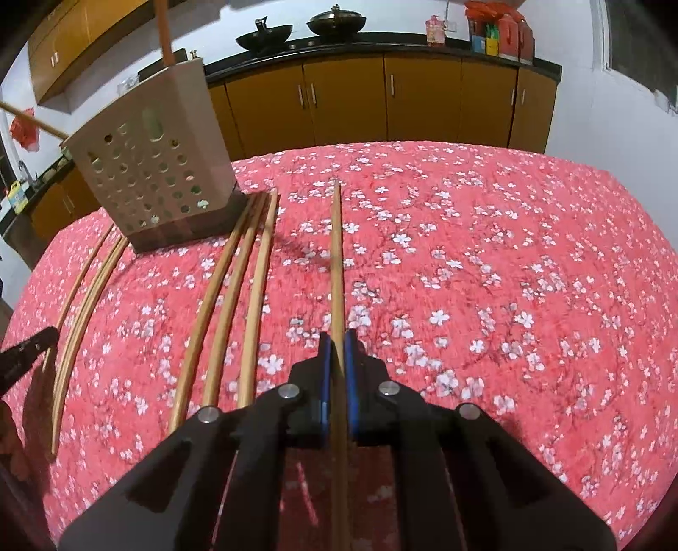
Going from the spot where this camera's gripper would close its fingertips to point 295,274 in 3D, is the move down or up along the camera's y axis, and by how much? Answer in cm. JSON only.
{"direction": "up", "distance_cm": 3.8}

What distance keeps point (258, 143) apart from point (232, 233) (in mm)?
1215

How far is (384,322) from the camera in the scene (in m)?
0.136

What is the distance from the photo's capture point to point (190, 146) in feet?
0.465

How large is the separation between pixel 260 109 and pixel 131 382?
1279 millimetres

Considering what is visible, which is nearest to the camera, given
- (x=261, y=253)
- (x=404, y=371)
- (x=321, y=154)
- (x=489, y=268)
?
(x=404, y=371)

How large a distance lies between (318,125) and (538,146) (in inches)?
56.77

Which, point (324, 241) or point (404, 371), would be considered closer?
point (404, 371)

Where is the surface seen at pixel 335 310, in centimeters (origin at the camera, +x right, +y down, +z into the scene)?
(-0.1, 1.8, 14.1)

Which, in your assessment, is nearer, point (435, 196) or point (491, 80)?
point (435, 196)

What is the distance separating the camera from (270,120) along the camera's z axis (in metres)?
1.078

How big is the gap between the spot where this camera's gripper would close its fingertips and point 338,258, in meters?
0.061

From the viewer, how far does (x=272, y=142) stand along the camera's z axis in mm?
1175

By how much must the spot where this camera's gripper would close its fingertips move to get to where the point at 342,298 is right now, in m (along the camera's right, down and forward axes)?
(0.001, -0.024, 0.017)

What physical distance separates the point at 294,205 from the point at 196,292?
108 mm

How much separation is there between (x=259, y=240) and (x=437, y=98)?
1.341 m

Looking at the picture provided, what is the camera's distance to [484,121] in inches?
43.68

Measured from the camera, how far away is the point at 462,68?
2.894 ft

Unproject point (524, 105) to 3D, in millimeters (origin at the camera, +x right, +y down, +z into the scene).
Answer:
(1102, -1010, 986)

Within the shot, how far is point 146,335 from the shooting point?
0.468 feet

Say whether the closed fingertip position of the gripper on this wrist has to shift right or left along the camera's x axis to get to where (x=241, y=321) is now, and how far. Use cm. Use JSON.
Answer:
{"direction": "left", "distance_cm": 5.8}

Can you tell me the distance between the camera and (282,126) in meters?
1.113

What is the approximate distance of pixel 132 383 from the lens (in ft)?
0.392

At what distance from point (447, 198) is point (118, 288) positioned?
30.9cm

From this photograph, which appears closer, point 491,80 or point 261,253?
point 261,253

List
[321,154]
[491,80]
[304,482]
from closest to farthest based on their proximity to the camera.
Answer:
[304,482]
[321,154]
[491,80]

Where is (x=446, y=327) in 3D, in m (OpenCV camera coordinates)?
(0.058, 0.027, 0.129)
